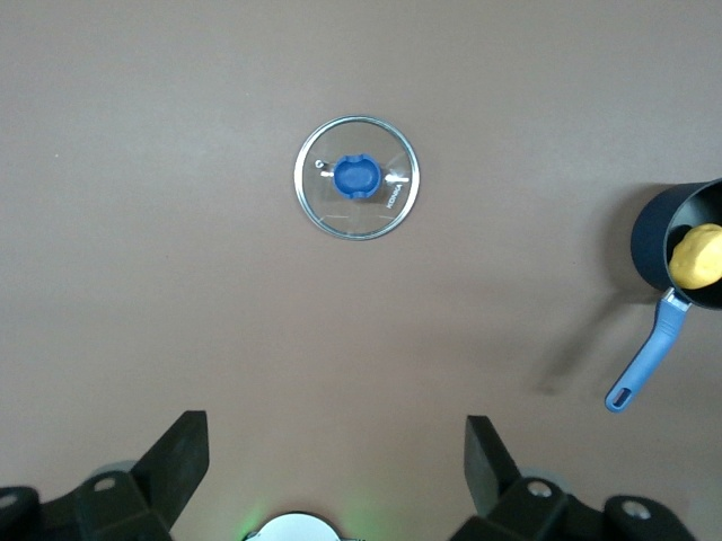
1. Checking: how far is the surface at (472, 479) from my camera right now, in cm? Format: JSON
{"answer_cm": 14.0}
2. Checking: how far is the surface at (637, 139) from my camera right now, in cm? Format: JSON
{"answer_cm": 60.7}
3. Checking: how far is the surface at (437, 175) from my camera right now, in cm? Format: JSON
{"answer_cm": 61.9}
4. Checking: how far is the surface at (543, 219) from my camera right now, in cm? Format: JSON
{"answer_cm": 62.6}
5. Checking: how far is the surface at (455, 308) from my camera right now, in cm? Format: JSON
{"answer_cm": 64.9}
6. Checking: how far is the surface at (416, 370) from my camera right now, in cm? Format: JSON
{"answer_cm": 66.5}
